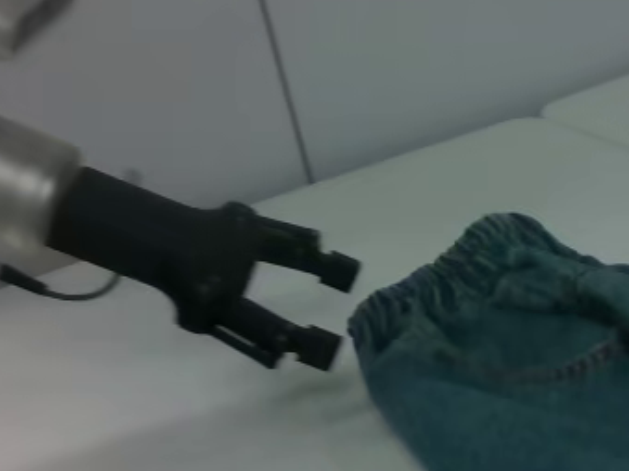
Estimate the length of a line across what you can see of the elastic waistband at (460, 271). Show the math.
Actual size: about 12.0 cm
Opposite edges: (351, 317), (550, 235)
Size in the image = sqrt((550 - 351)^2 + (317 - 235)^2) = 215 px
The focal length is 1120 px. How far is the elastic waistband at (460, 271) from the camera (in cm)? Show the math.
Distance = focal length * actual size / size in the image = 1120 * 12.0 / 215 = 62.5 cm
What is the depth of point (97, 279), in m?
0.77
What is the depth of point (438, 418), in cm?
49.1
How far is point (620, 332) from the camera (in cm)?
52.0
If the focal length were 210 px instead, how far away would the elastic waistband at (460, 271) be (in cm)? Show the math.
Distance = focal length * actual size / size in the image = 210 * 12.0 / 215 = 11.7 cm
